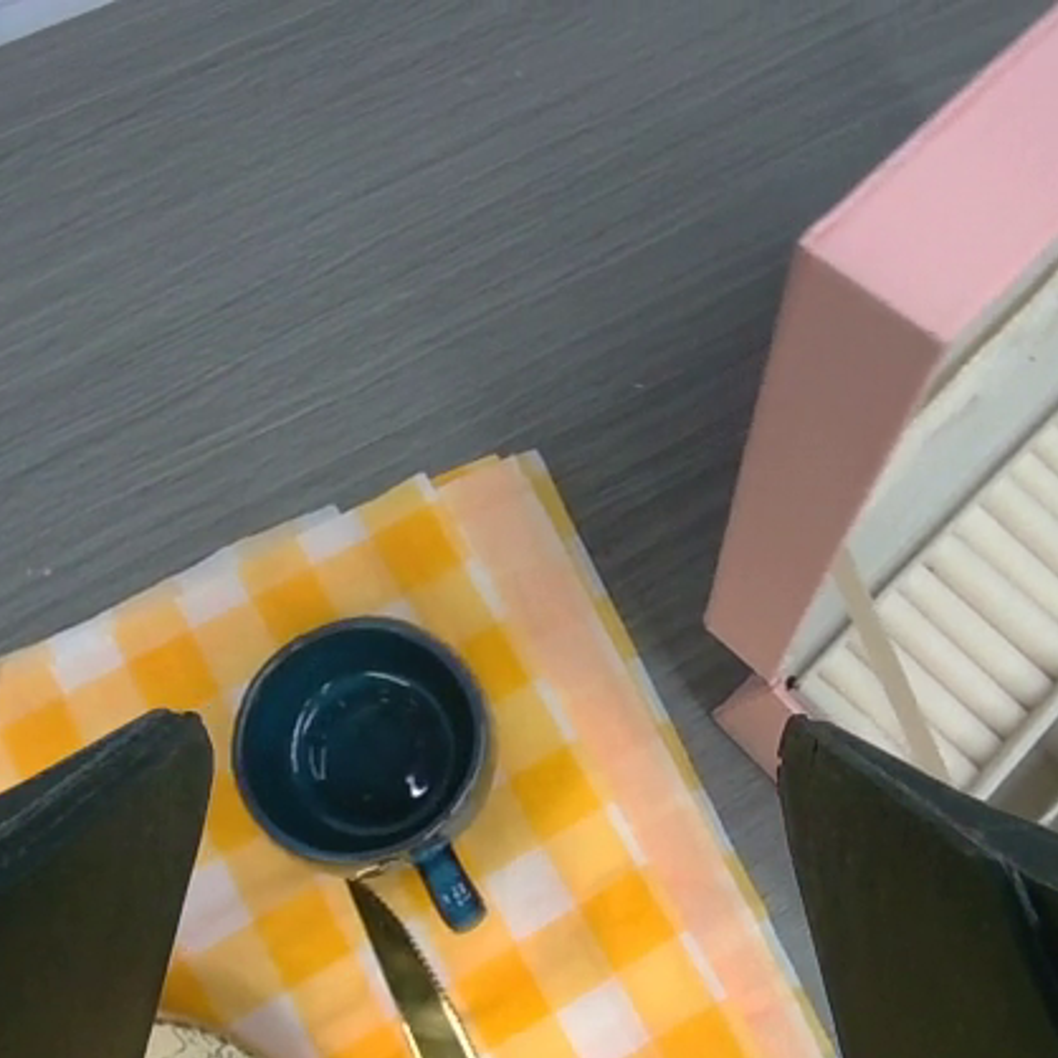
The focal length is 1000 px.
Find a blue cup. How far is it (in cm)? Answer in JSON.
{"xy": [363, 758], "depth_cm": 35.5}
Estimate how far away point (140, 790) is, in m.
0.121
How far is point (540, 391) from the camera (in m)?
0.397
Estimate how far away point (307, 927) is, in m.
0.343
